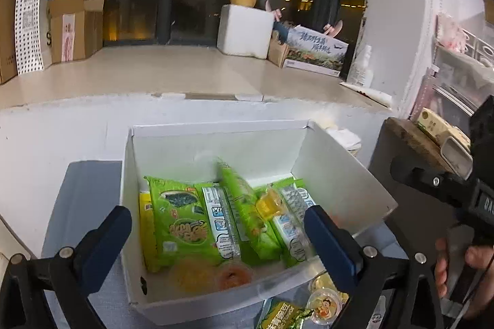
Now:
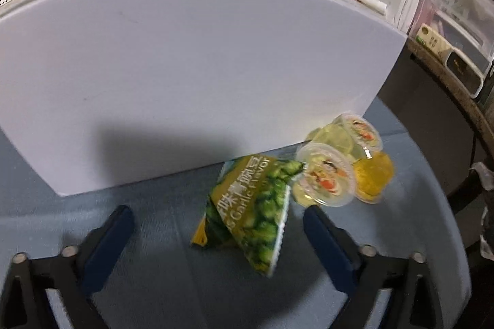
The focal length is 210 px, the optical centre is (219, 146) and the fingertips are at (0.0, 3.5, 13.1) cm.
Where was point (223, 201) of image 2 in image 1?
[268, 328]
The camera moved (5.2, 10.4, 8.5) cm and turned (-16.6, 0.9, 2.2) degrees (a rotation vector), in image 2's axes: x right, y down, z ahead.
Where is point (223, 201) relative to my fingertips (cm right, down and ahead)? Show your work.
Same point in image 1: (268, 328)
Lens distortion: too large to triangulate
Depth by eye ≈ 11.1 cm
Right of the camera = (x - centre x) · depth / focal length = (223 - 219) · 11.1 / 210 = 0.2 cm
Down from the camera = (y - centre y) · depth / focal length = (201 - 146) · 11.1 / 210 = 2.9 cm
Offset = (right, down, depth) - fingertips = (0.2, 2.9, 11.1) - (0.0, 3.5, 13.1) = (0.2, -0.6, -2.0) cm
Would the fingertips close on that exact spot? yes
